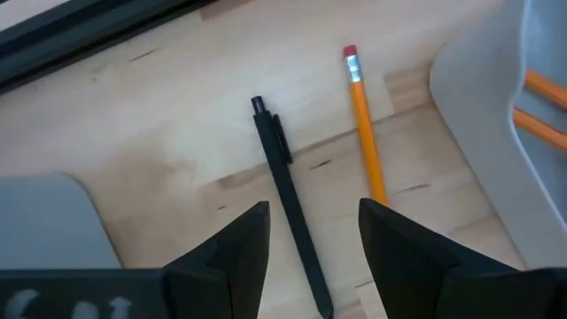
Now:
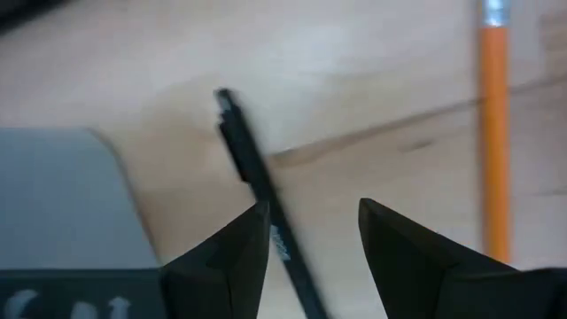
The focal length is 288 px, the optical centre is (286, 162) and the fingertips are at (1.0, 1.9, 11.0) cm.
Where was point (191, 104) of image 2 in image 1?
[153, 147]
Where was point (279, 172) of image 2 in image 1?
[222, 194]
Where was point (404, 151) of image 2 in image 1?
[314, 167]
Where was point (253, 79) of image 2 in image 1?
[199, 125]
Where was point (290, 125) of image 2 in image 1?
[228, 157]
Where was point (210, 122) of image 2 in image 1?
[169, 159]
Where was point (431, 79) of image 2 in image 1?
[324, 117]
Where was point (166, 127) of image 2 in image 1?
[132, 166]
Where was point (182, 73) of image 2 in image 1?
[145, 124]
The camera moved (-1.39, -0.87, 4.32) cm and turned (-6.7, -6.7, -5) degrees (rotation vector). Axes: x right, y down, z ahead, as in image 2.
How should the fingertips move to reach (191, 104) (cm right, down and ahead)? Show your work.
Match in image 1: (153, 147)
Lens distortion: small
Without the rotation = (153, 147) rotated by (6.7, 6.7, 5) degrees = (193, 105)
Shift in x = 193 - 191 = 2 px, too small to triangulate
Depth ≈ 13.3 cm
Right of the camera = (x - centre x) × depth / focal length = (191 - 286) × 13.3 / 288 = -4.4 cm
Down from the camera = (y - centre y) × depth / focal length = (104 - 162) × 13.3 / 288 = -2.7 cm
Offset = (right, down, depth) - fingertips = (-4.4, -2.7, 13.3) - (1.0, 1.9, 11.0) = (-5.4, -4.6, 2.3) cm
Would closing now pinch that exact spot? no
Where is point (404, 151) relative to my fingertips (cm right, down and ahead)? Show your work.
Match in image 1: (314, 167)
Lens distortion: small
Without the rotation = (314, 167) rotated by (6.7, 6.7, 5) degrees = (350, 137)
Shift in x = 350 - 404 = -54 px
Pixels from centre = 350 - 286 = 64 px
Depth = (focal length × move right - pixels from centre × move ahead) / shift = (288 × (-1.39) - 64 × 4.32) / (-54) = (-400.32 - 276.48) / (-54) = -676.8 / (-54) = 12.5 cm
Right of the camera = (x - centre x) × depth / focal length = (404 - 286) × 12.5 / 288 = 5.1 cm
Down from the camera = (y - centre y) × depth / focal length = (151 - 162) × 12.5 / 288 = -0.5 cm
Offset = (right, down, depth) - fingertips = (5.1, -0.5, 12.5) - (1.0, 1.9, 11.0) = (4.1, -2.4, 1.5) cm
Would closing now pinch that exact spot? no
